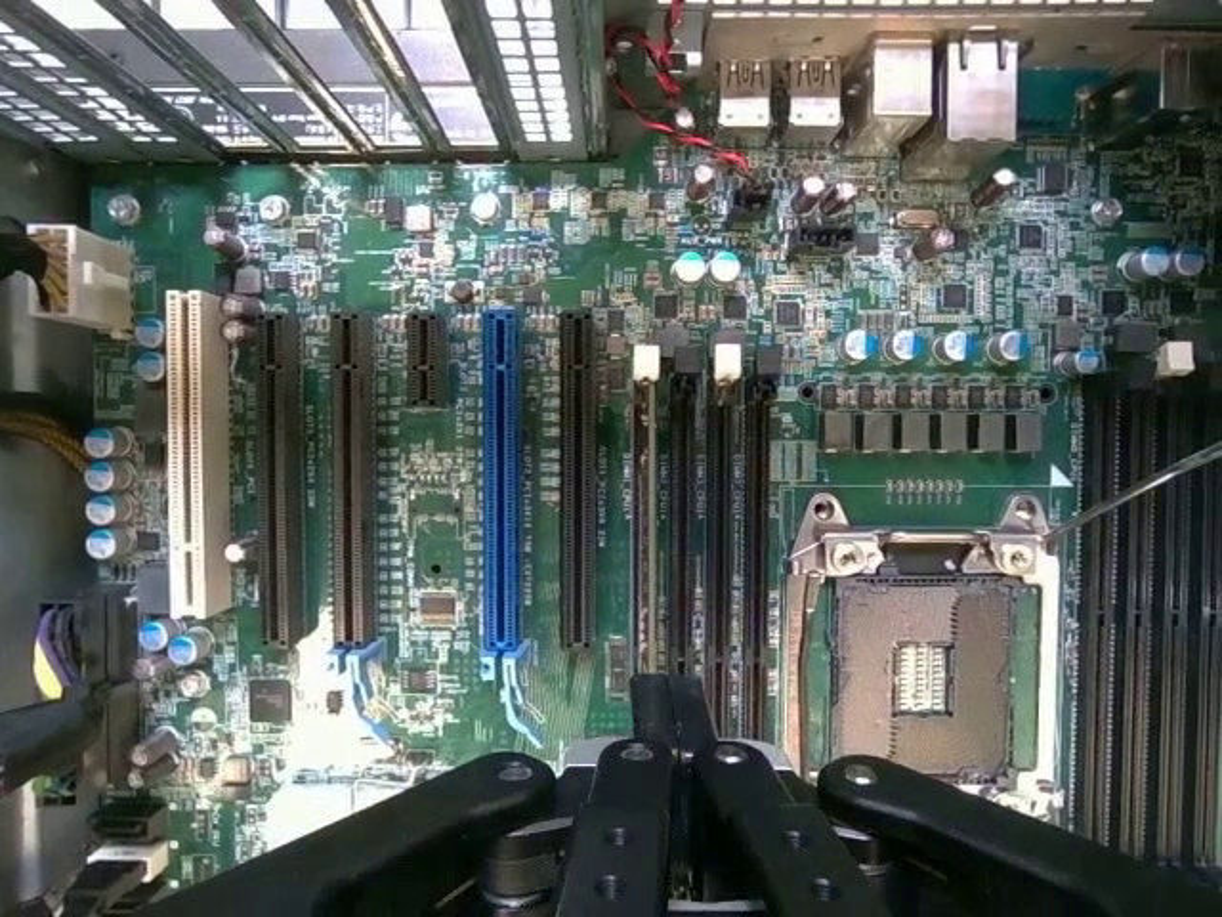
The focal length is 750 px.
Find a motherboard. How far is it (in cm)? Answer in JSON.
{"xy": [499, 440], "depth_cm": 20.4}
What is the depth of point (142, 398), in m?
0.20
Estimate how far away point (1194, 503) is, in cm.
20.6
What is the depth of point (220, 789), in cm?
21.2
